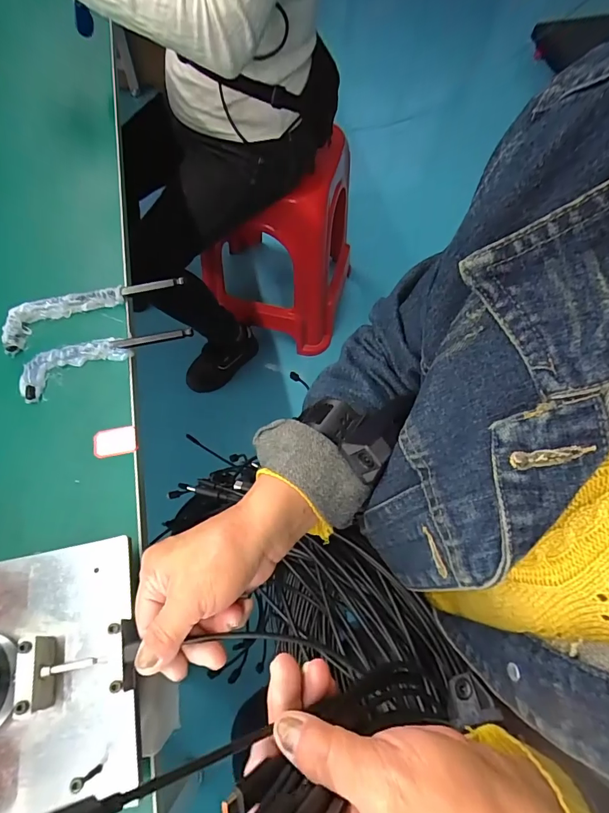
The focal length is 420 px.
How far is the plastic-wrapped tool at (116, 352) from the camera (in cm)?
39.8
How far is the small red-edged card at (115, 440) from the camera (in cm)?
36.0
